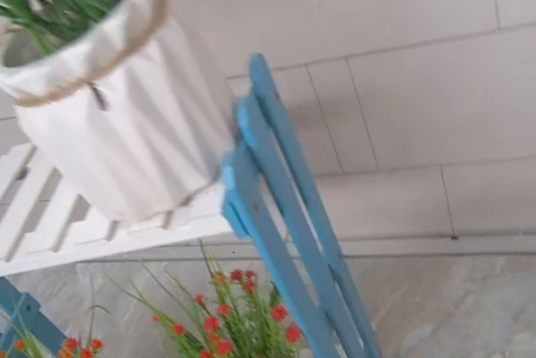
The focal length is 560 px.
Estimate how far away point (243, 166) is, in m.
0.256
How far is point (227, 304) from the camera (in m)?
0.332
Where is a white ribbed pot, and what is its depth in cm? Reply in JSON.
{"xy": [126, 102], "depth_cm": 23.1}
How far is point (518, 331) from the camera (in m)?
0.475
